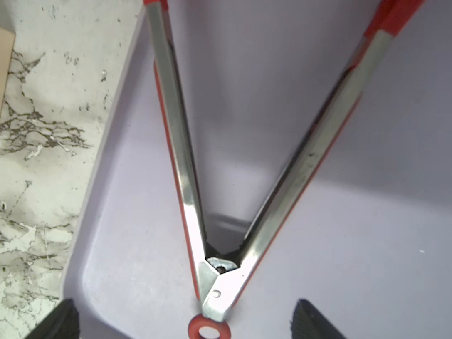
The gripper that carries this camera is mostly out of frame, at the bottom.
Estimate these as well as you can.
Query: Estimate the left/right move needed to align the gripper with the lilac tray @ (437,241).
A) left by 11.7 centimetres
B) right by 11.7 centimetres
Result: B
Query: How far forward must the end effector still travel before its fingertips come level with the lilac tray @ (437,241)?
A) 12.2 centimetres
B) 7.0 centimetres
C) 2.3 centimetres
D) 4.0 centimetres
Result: D
